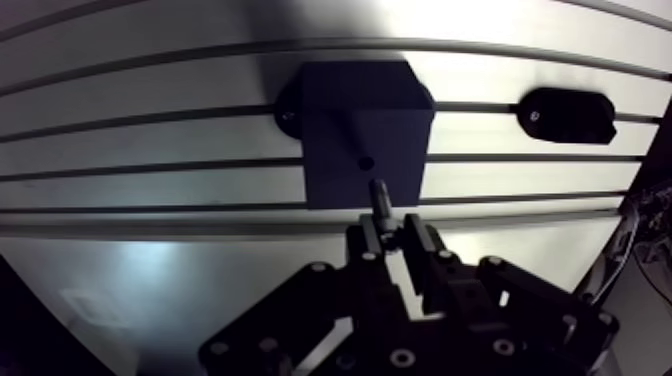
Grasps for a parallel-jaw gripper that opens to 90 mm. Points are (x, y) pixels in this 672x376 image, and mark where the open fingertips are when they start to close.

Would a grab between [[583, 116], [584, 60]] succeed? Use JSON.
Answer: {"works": false, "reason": "finger_hits_object"}

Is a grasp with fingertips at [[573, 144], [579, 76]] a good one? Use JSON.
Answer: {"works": true}

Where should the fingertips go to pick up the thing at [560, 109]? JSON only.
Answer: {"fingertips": [[555, 149], [562, 70]]}

